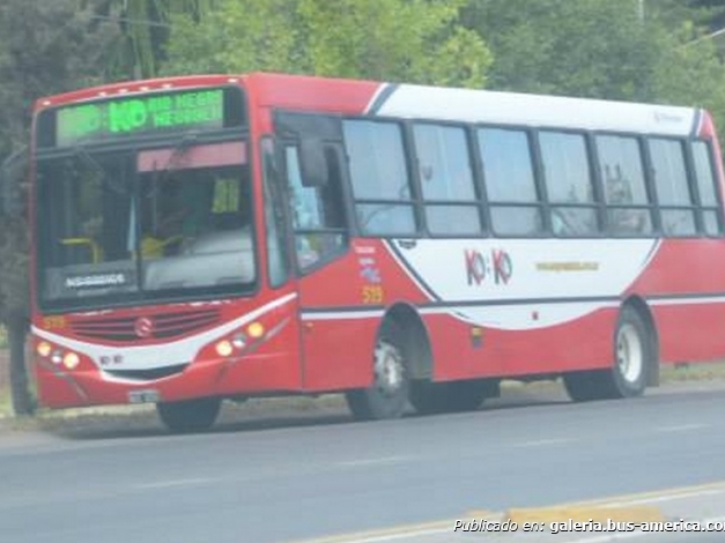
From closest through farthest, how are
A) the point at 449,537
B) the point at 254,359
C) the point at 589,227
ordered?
the point at 449,537, the point at 254,359, the point at 589,227

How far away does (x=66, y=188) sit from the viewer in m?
22.4

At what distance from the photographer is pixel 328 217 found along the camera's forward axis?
73.2ft

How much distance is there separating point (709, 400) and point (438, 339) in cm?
413

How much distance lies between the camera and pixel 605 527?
40.9ft

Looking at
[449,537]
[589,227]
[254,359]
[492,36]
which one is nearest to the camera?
[449,537]

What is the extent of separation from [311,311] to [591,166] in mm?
6221

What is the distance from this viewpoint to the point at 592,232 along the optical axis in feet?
87.2

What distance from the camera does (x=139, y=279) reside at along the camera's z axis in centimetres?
2172

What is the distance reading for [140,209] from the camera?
21.8 m

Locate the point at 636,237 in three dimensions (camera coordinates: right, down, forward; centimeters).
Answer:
(348, -43, 2730)

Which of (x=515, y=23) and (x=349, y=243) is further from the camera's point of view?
(x=515, y=23)

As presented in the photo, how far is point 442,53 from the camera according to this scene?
3114 cm

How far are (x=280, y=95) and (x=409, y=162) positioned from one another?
2231 mm

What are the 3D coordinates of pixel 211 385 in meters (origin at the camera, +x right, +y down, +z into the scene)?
(-1.51, 1.13, 21.39)

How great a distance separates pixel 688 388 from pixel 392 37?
6.48 meters

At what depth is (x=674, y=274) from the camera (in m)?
28.0

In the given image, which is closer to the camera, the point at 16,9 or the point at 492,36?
the point at 16,9

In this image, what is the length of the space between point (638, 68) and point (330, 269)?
17100 millimetres

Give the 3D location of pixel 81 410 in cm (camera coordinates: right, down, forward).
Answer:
(-349, 173, 2669)

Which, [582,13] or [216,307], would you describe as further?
[582,13]

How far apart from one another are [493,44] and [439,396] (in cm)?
1229

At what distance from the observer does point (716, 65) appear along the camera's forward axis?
133 feet
